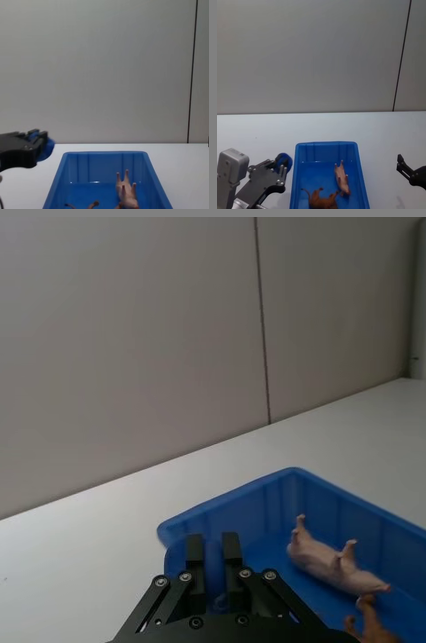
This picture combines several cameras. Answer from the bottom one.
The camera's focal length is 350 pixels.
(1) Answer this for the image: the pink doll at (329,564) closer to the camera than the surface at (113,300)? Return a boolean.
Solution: true
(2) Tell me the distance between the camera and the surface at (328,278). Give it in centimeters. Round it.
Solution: around 68 centimetres
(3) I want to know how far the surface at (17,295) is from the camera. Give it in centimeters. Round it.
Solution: around 42 centimetres
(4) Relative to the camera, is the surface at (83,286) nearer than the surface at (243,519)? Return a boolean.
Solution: false
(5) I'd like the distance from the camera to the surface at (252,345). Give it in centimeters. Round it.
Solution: around 63 centimetres
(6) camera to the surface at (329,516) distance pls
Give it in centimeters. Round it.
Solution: around 36 centimetres
